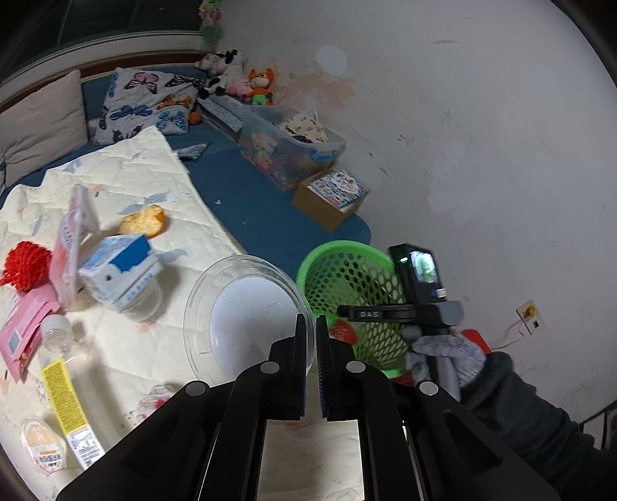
Looking through the camera, the surface at (378, 196) is about 97.0 cm away.
In the depth comparison of the surface at (166, 182) and the surface at (385, 249), the closer one is the surface at (166, 182).
Looking at the surface at (202, 266) and the surface at (129, 113), what sits nearer the lens is the surface at (202, 266).
The camera is separated from the surface at (477, 274) by 79.2 cm.
